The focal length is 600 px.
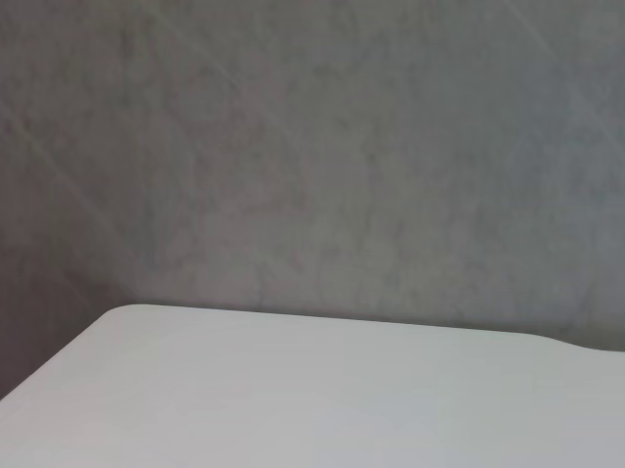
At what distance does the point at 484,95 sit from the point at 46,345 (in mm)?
488

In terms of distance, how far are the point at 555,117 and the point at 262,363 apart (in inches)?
12.22

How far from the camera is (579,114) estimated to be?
49.2 cm

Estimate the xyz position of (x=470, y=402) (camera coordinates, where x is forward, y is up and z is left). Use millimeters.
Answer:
(423, -119, -111)

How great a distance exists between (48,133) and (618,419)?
1.699 feet

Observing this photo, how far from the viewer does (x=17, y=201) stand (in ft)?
1.878

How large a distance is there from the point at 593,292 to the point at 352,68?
29.0cm

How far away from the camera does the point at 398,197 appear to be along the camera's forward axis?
1.738 feet

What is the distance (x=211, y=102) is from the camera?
52.3 cm

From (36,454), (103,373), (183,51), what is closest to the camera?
(36,454)

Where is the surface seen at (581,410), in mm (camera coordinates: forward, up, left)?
(417, -122, -185)

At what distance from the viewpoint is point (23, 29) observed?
0.524 metres

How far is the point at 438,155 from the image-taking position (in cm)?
51.5

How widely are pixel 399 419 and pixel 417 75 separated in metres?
0.274

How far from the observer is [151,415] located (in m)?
0.391

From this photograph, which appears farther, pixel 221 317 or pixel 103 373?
pixel 221 317

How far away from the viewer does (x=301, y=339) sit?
51.4 centimetres

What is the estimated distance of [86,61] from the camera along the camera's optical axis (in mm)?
525

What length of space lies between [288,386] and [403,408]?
3.29 inches

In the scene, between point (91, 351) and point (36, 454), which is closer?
point (36, 454)

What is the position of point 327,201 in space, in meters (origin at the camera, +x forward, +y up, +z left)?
(0.538, 0.030, -0.014)

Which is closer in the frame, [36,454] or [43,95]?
[36,454]

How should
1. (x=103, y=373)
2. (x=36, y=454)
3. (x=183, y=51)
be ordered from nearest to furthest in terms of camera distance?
(x=36, y=454) < (x=103, y=373) < (x=183, y=51)
